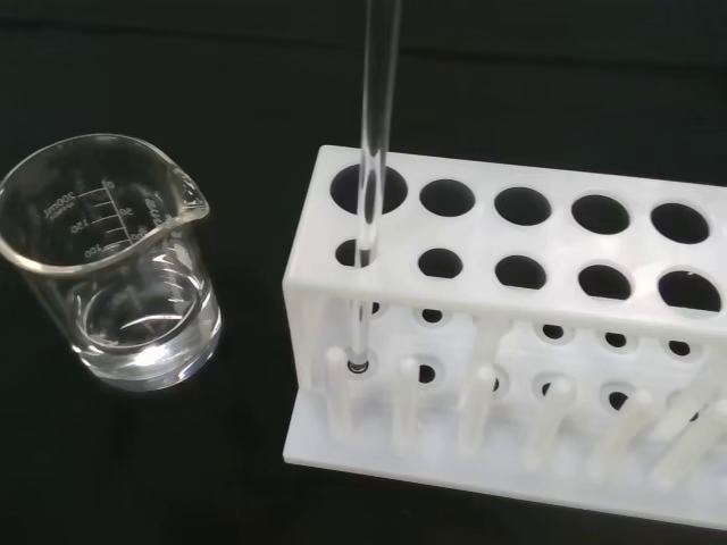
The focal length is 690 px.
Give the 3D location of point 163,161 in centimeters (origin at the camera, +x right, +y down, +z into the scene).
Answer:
(-7.7, -4.3, 26.5)

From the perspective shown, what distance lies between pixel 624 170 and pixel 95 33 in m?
0.352

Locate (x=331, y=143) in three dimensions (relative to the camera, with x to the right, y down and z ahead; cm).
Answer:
(-2.1, -7.7, 40.8)

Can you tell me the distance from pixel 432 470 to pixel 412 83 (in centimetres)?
25.5

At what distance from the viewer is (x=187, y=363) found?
0.309 meters

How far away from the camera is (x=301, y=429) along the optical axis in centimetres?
29.6

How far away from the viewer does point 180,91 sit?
17.17 inches

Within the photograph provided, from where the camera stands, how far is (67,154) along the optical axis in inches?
10.61

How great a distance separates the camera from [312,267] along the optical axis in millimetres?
245

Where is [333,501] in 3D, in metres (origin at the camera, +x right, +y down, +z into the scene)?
(-0.014, 0.093, 0.284)

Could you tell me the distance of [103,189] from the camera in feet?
0.945

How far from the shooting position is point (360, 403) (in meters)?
0.303

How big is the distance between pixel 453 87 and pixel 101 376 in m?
0.270

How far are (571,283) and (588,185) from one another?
1.91 inches

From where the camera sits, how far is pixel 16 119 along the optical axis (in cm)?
42.0

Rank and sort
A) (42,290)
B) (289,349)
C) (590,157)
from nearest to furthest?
(42,290), (289,349), (590,157)

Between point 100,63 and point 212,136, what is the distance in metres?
0.106

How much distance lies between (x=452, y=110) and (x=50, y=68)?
258 millimetres

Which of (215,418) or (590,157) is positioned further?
(590,157)

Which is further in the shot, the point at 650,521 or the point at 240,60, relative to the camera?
the point at 240,60

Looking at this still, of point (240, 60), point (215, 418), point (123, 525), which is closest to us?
point (123, 525)

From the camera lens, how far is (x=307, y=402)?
0.991 feet

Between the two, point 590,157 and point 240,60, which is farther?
point 240,60
